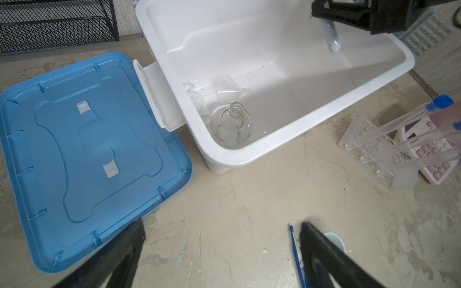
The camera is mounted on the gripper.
> How far off are the gripper fingertips from the white plastic bin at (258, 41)?
0.366 meters
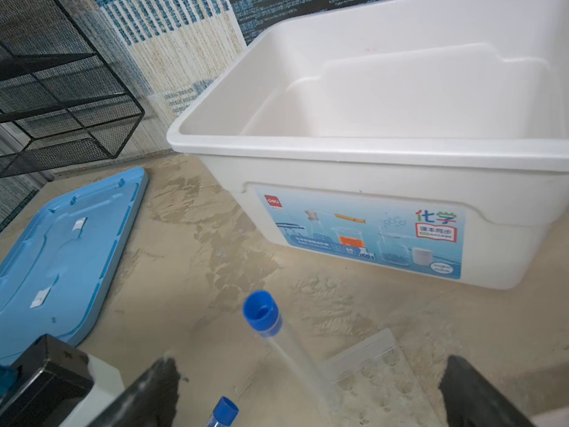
> How far off are the gripper fingertips from the blue printed label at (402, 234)?
0.178 meters
